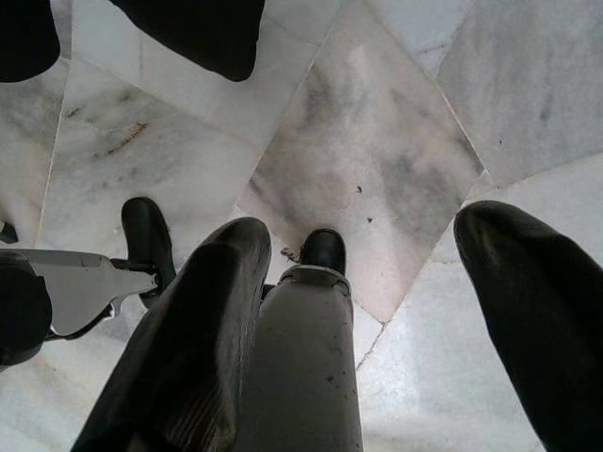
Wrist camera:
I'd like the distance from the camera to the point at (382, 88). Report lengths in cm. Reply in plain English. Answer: I'd estimate 57.6 centimeters.
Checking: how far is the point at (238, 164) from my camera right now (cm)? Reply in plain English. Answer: 60.5 centimeters.
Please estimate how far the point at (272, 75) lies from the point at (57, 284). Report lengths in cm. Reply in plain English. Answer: Straight line: 41.1 centimeters.
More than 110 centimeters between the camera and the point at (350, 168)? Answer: no
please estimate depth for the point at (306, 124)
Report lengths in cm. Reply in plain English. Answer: Roughly 59.0 centimeters from the viewpoint.
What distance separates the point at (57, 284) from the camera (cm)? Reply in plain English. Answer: The depth is 36.2 centimeters.
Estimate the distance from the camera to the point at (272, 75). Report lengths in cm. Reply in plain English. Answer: It's 58.6 centimeters away.
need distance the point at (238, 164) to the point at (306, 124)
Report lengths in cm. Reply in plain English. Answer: It's about 12.4 centimeters.
